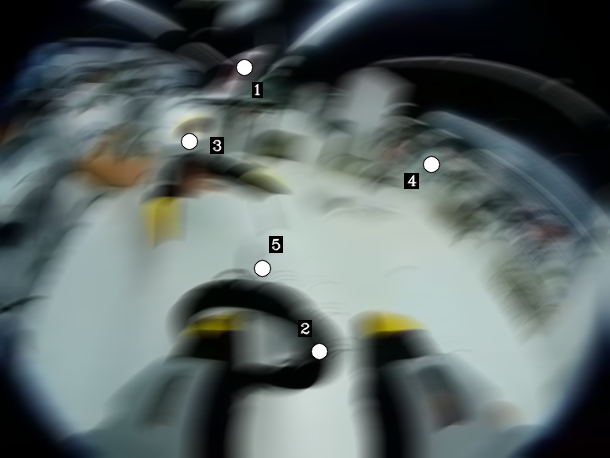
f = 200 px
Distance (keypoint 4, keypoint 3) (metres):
4.328
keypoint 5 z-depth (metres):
0.236
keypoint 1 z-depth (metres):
0.634
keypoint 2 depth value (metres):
0.092
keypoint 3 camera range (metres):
0.217
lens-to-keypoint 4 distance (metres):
3.339
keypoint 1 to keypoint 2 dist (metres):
0.967
